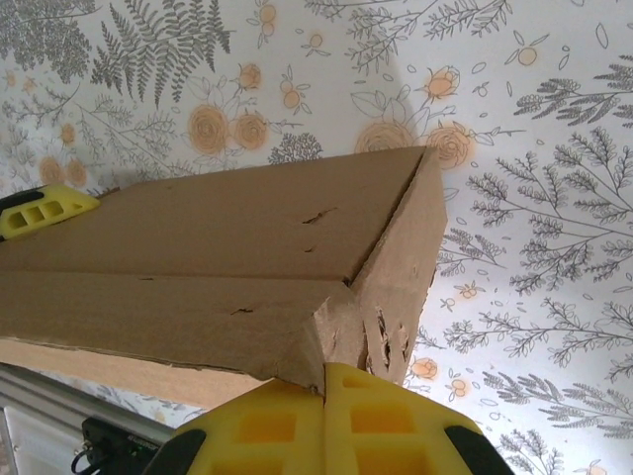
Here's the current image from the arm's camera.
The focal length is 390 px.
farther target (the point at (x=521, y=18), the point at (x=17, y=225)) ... point at (x=17, y=225)
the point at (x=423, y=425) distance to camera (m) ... 0.064
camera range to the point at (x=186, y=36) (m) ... 0.303
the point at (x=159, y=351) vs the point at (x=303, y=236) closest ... point at (x=159, y=351)
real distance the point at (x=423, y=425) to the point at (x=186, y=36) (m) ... 0.329
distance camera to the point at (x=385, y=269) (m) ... 0.129
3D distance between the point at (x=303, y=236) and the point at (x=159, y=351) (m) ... 0.068
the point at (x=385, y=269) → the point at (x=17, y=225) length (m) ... 0.269
